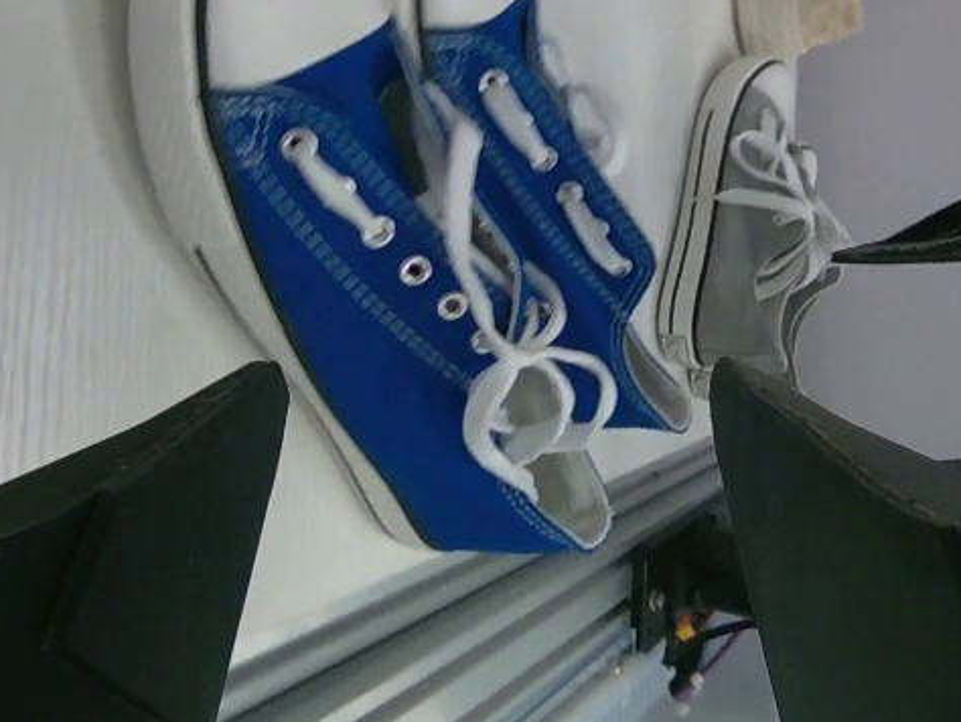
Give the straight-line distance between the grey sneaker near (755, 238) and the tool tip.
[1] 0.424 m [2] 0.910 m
[1] 0.424 m
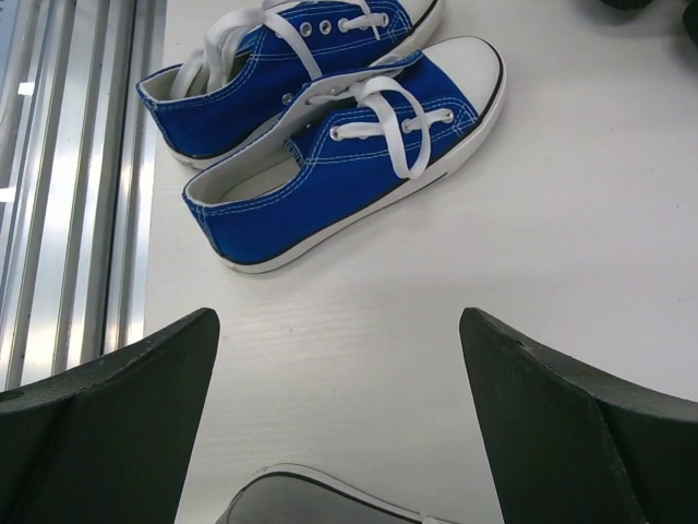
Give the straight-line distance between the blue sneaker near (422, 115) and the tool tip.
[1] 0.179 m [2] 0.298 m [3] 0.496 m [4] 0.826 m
[1] 0.179 m
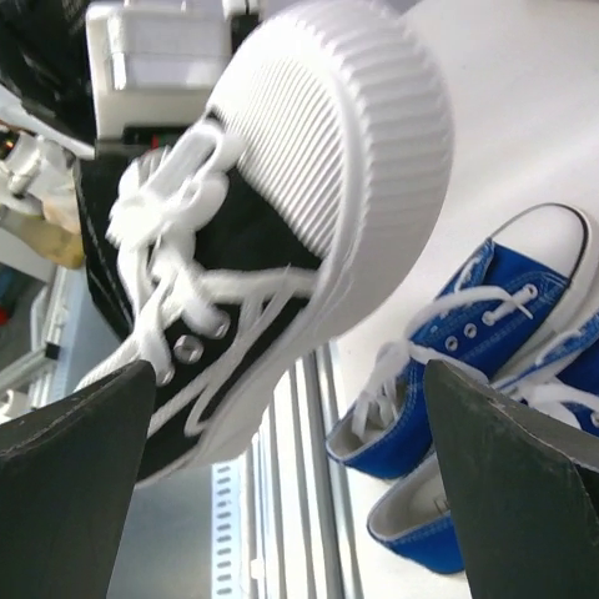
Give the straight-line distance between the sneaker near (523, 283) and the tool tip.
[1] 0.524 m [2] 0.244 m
[2] 0.244 m
